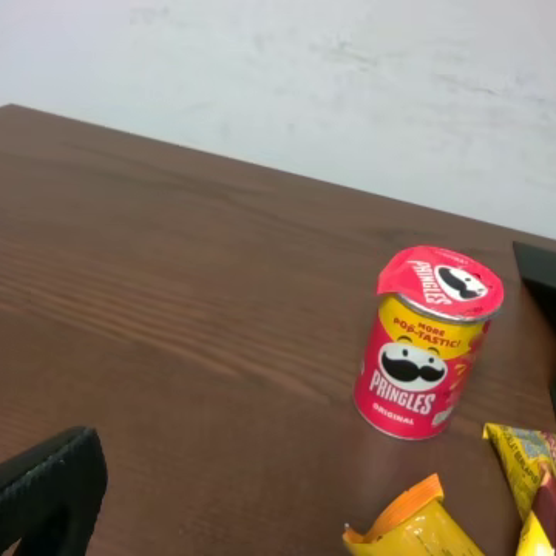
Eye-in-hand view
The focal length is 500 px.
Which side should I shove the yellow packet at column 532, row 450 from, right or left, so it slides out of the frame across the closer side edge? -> left
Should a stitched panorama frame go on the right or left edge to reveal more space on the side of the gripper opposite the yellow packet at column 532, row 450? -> left
